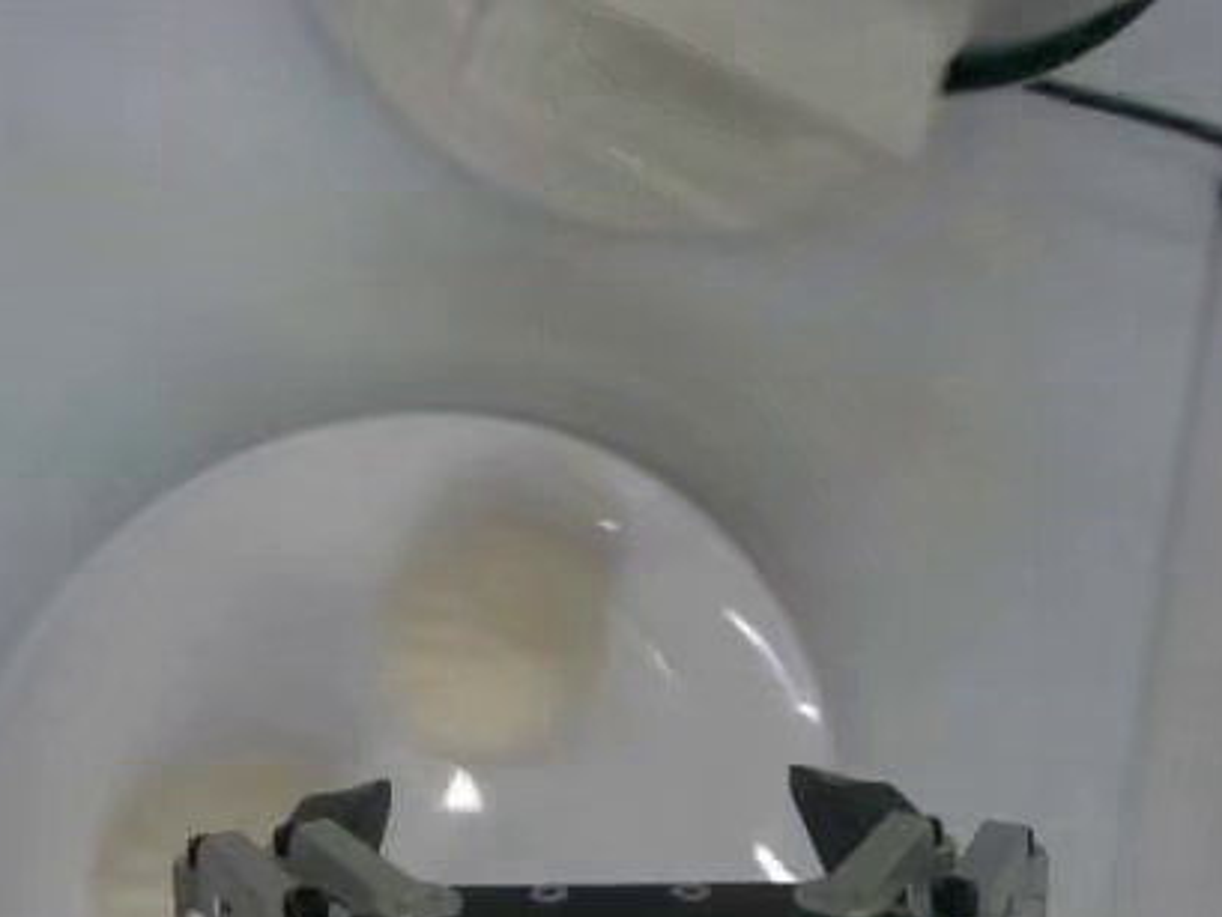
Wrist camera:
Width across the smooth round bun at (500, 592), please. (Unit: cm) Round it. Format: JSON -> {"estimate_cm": 8}
